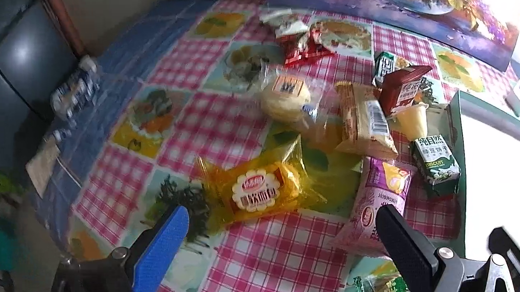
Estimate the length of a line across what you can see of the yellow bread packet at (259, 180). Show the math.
True size ≈ 9.5 cm
Edges: (206, 194), (305, 169)
Size in pixels = √((305 - 206)² + (194 - 169)²) = 102 px
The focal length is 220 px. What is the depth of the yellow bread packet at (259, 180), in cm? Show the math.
Distance = focal length · true size / size in pixels = 220 · 9.5 / 102 = 20.5 cm
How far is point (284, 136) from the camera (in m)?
0.256
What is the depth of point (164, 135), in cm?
27.2
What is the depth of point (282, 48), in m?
0.340
